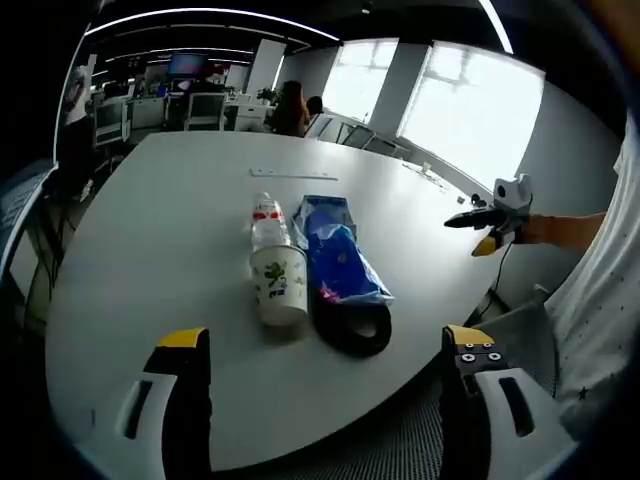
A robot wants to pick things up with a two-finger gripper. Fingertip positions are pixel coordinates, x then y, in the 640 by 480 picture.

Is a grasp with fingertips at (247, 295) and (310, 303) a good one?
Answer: Yes

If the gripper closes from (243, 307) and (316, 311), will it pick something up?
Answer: Yes

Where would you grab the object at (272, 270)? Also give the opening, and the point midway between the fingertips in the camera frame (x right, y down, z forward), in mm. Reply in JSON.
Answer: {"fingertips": [[242, 278], [313, 294]], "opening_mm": 87, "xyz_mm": [-56, 58, 240]}

